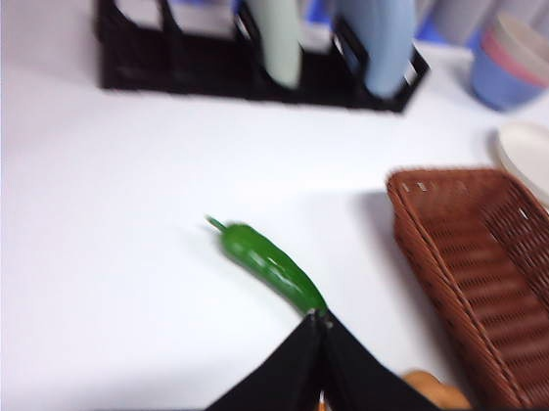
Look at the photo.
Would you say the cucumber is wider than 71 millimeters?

no

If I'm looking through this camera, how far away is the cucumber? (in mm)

369

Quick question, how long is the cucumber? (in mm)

131

